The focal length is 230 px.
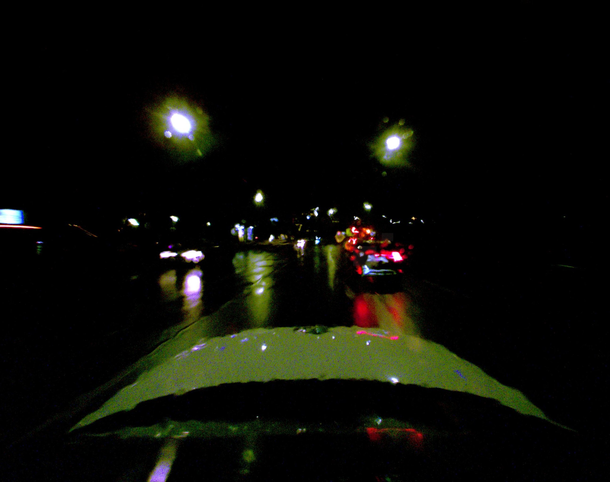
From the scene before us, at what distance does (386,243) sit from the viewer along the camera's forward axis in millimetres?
7609

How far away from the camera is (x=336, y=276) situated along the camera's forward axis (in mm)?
9832

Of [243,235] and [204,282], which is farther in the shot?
[243,235]

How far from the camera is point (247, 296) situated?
6.35 metres

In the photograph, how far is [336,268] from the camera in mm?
12730

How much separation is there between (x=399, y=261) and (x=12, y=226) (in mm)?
25091

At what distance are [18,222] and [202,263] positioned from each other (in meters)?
15.0

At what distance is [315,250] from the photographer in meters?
56.0

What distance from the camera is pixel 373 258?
24.5ft

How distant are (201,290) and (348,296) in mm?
4598

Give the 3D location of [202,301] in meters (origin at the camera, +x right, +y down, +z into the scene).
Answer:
(-2.74, 1.57, 5.86)

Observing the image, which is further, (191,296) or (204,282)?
(204,282)

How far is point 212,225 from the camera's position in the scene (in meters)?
64.8

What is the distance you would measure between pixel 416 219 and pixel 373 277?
15.1m

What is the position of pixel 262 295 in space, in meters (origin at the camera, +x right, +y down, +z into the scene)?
(-1.34, 1.60, 6.60)

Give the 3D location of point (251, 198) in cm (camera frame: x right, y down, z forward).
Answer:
(-993, -707, 3932)

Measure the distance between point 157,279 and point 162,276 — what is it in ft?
2.35

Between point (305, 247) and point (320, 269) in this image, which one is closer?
point (320, 269)

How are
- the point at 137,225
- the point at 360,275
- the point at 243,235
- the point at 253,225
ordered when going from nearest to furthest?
the point at 360,275
the point at 137,225
the point at 253,225
the point at 243,235

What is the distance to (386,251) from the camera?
7463 mm

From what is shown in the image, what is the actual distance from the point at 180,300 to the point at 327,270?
24.0 ft

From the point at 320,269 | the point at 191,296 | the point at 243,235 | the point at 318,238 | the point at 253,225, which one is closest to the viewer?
the point at 191,296

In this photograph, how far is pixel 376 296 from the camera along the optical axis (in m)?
7.26
